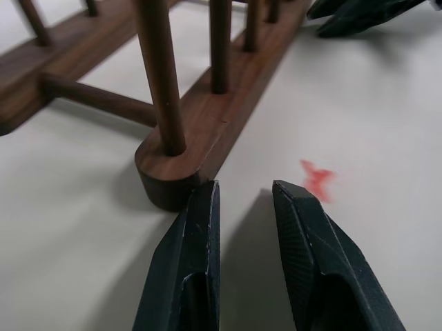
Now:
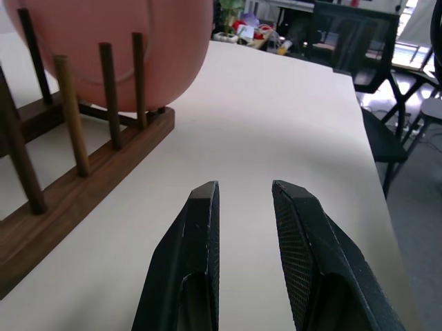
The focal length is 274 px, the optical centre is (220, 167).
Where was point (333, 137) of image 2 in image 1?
out of view
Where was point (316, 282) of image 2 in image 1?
on the gripper
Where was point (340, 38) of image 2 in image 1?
out of view
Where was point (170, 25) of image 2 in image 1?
out of view
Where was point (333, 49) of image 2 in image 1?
out of view
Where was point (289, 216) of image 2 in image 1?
on the gripper
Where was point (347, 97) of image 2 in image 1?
out of view
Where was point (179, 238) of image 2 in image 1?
on the gripper
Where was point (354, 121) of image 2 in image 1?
out of view
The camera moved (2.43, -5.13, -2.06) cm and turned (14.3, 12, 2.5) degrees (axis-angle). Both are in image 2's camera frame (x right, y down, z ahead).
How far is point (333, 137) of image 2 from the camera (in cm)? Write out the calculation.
Match in image 1: out of view, so can't triangulate
Depth ≈ 33.6 cm
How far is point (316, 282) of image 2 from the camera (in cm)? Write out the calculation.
Match in image 1: it moves with the camera, so can't triangulate
Depth ≈ 6.0 cm
